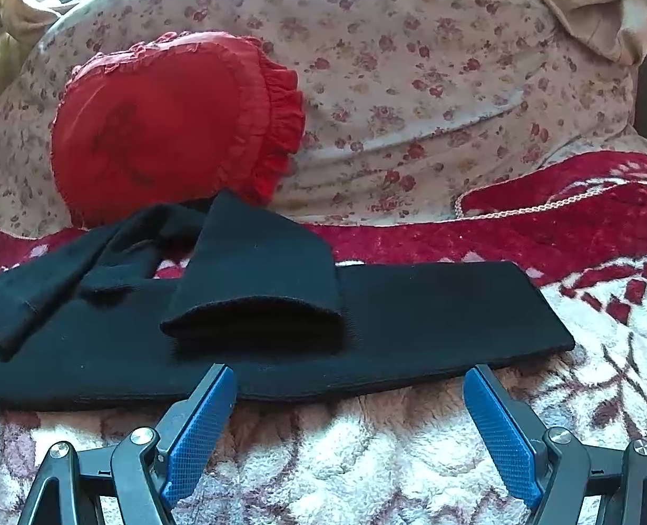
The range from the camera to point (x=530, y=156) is 425 millimetres.
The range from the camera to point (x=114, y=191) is 372 millimetres.
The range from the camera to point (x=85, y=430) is 144 millimetres.
